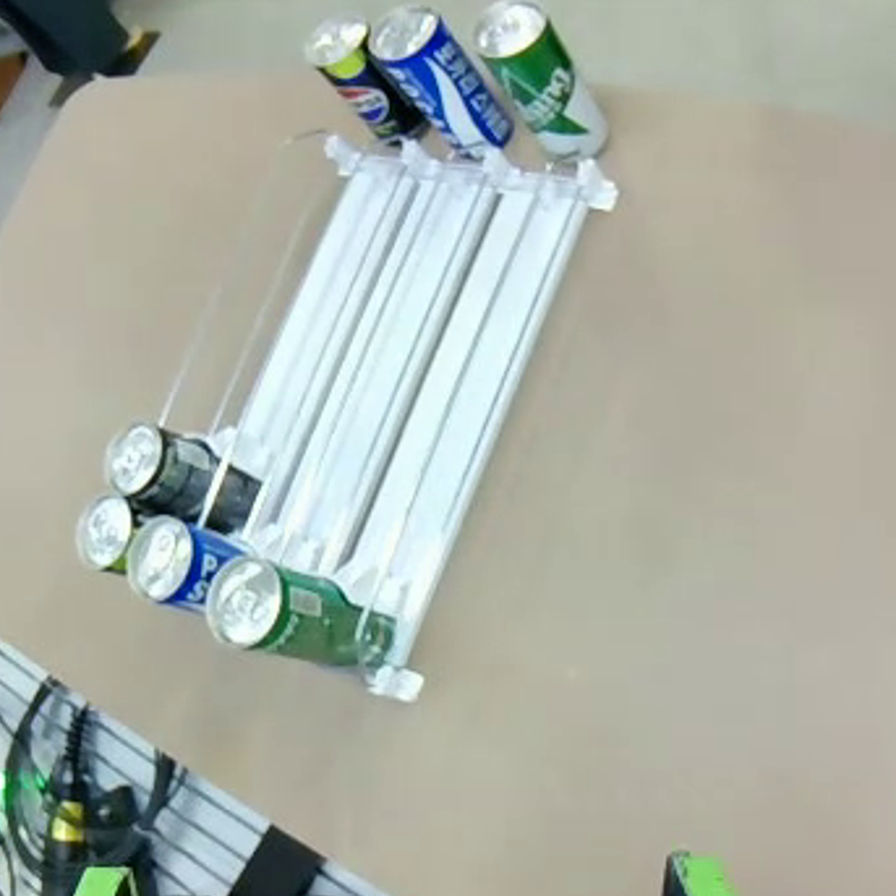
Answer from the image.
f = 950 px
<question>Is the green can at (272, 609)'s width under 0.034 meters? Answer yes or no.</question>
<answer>No.</answer>
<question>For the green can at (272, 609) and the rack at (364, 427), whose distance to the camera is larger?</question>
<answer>It's the rack.</answer>
